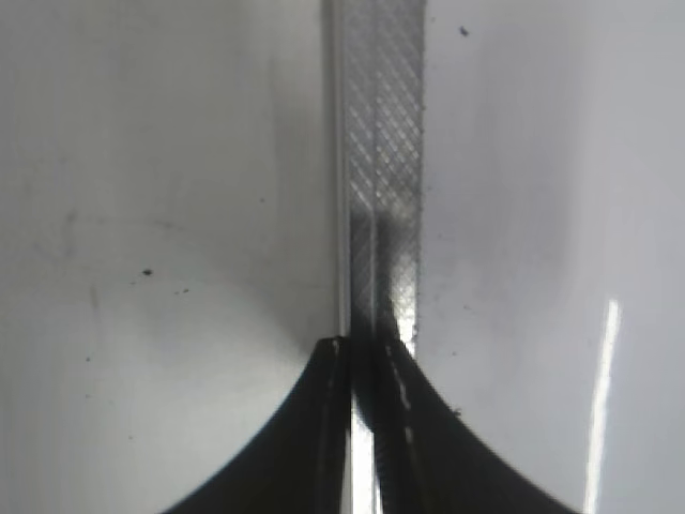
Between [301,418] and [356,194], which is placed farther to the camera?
[356,194]

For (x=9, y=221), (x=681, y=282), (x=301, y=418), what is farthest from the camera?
(x=681, y=282)

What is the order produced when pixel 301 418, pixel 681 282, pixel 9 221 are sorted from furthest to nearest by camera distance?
pixel 681 282
pixel 9 221
pixel 301 418

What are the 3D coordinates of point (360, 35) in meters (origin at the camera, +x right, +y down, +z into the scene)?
(0.003, -0.040, 0.103)

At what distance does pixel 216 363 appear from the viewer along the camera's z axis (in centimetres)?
12.2

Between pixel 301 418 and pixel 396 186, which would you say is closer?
pixel 301 418

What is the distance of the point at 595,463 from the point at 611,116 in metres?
0.09

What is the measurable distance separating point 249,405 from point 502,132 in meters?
0.09

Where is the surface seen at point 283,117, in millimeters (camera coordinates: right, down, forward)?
(-12, -25, 107)

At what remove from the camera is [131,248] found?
11.3cm

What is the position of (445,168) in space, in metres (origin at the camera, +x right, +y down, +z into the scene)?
(0.022, -0.015, 0.112)

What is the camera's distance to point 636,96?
0.12 metres

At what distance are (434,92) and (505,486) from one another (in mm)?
74

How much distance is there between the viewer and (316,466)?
0.07 m

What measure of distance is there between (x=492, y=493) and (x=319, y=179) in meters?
0.07

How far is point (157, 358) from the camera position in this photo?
0.12 meters

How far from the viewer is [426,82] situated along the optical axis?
108 millimetres

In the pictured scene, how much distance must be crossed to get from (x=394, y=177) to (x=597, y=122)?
0.157 ft

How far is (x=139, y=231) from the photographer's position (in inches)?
4.40

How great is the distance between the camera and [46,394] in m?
0.12

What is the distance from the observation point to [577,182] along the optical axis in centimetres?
11.9

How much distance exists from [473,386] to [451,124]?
64mm

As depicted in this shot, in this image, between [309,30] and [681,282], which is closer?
[309,30]
